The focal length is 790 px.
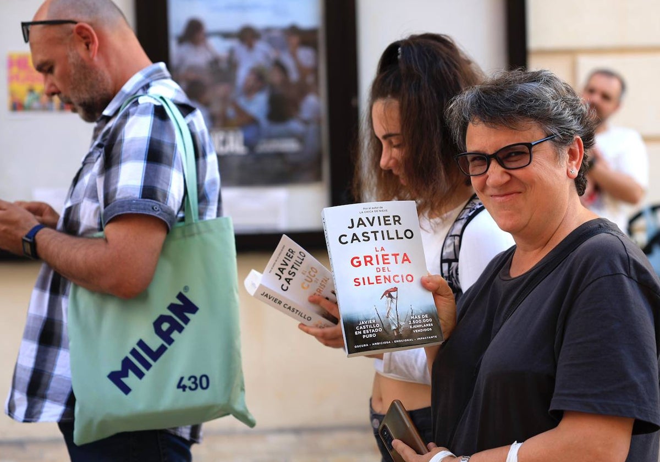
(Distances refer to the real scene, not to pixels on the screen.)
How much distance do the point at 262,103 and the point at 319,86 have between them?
14.0 inches

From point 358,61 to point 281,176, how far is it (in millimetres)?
819

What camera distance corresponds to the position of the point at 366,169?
8.49 ft

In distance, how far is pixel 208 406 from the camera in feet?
7.09

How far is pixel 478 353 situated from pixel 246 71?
3266 millimetres

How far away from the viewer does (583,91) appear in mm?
4715

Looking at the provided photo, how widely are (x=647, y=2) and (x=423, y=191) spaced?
133 inches

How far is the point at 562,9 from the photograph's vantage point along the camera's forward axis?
187 inches

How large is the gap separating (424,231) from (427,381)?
40 centimetres

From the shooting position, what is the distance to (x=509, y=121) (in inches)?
63.3

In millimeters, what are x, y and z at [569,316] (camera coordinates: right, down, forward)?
(436, 156, 1445)

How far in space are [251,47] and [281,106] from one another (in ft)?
1.26

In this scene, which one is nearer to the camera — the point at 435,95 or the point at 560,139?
the point at 560,139

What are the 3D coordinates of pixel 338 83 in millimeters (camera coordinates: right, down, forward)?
(50, -869, 4676)

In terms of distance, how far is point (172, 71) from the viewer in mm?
4605

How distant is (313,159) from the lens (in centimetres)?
474

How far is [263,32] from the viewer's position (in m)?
4.66

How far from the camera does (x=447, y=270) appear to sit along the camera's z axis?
2031 mm

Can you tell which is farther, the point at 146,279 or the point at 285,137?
the point at 285,137

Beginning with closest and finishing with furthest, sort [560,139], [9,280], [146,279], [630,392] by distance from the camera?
[630,392] → [560,139] → [146,279] → [9,280]

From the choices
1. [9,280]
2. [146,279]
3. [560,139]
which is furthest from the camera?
[9,280]

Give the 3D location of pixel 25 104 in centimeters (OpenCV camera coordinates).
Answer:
(-175, -73, 456)

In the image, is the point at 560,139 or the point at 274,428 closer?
the point at 560,139
